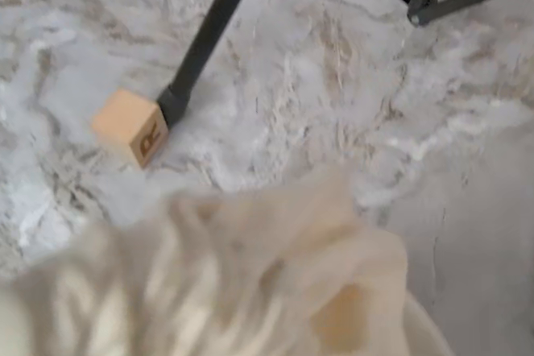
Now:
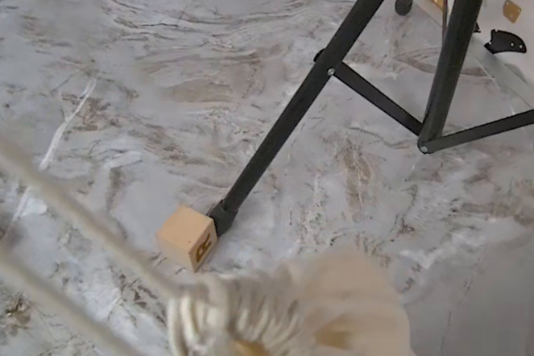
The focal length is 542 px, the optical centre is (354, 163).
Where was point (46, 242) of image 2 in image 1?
out of view
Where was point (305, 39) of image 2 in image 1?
out of view
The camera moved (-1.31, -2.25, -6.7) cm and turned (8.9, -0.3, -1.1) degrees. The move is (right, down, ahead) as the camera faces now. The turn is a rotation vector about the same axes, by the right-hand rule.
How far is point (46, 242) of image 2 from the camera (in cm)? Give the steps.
Match in image 1: out of view, so can't triangulate
Depth by eye ≈ 40.7 cm
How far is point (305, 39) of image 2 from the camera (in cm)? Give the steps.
Match in image 1: out of view, so can't triangulate
Depth by eye ≈ 56.3 cm
